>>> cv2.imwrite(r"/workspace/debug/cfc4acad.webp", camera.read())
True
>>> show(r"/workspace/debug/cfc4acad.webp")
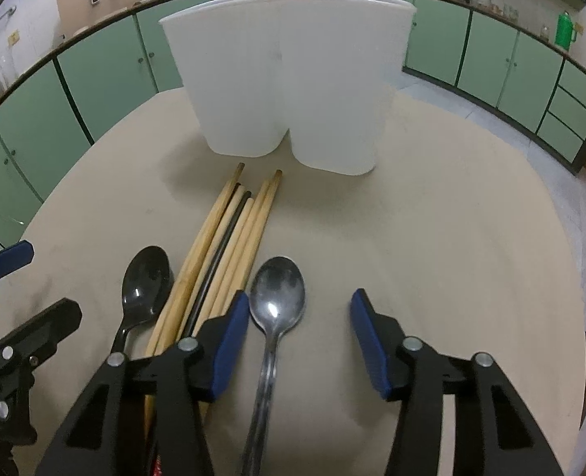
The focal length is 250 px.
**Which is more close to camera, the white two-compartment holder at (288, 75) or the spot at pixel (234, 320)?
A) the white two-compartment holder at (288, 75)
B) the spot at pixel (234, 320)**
B)

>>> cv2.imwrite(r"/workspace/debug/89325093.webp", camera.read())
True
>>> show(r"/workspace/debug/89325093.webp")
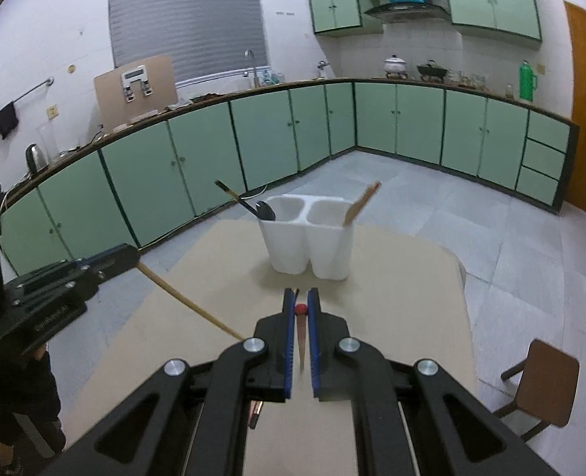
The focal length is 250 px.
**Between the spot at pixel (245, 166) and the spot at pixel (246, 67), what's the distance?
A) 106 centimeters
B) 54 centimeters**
A)

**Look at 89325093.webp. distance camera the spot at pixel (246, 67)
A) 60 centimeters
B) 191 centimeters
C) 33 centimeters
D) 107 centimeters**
B)

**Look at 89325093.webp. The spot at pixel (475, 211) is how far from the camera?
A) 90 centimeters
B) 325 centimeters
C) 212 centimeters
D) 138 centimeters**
D)

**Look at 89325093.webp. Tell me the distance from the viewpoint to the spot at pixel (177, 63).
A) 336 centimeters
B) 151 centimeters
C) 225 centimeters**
B)

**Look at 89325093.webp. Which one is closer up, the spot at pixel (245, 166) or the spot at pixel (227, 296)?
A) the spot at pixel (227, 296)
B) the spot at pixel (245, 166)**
A)

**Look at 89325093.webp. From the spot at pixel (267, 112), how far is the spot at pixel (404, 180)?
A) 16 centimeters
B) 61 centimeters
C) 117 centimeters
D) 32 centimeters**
C)

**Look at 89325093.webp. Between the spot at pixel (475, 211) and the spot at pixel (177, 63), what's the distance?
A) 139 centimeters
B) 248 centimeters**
B)

